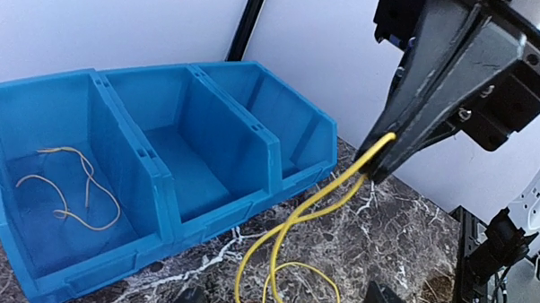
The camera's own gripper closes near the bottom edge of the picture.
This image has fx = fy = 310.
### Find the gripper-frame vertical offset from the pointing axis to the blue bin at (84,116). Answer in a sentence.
You'd move 2.9 centimeters down.

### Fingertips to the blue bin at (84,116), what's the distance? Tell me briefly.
38.5 centimeters.

